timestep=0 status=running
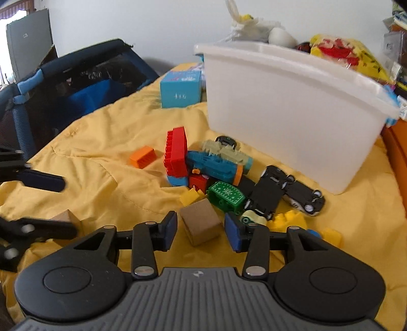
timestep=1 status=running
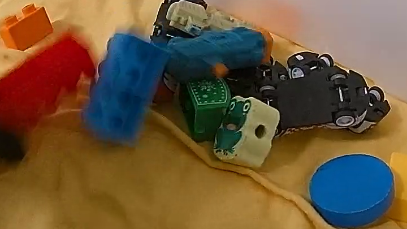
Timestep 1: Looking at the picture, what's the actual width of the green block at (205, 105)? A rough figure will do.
Roughly 0.02 m
